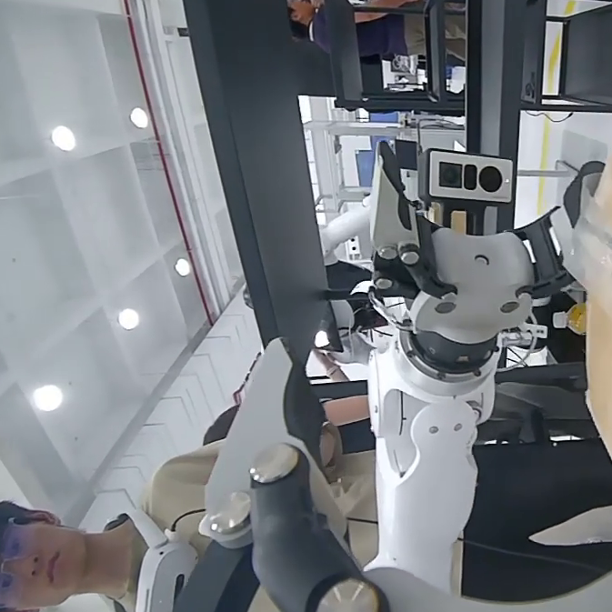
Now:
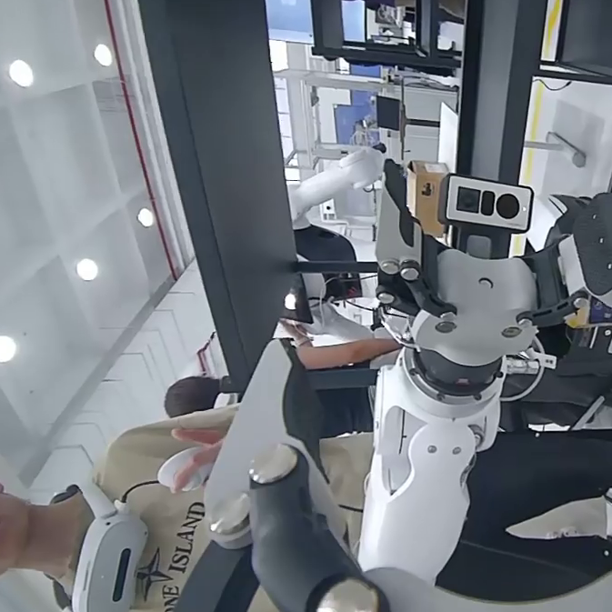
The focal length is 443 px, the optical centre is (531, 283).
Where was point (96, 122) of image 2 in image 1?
[135, 180]
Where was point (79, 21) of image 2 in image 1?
[115, 87]
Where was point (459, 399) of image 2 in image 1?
[459, 377]
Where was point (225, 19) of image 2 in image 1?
[264, 83]
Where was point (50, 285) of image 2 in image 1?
[94, 335]
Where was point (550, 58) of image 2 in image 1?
[553, 92]
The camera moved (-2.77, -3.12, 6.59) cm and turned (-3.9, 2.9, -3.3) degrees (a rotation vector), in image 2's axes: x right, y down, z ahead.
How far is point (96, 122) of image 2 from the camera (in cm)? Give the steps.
Match in image 1: (135, 180)
Lens distortion: too large to triangulate
Estimated depth ≈ 392.2 cm
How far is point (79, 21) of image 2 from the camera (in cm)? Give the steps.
Match in image 1: (115, 87)
Lens distortion: too large to triangulate
Estimated depth ≈ 356.3 cm
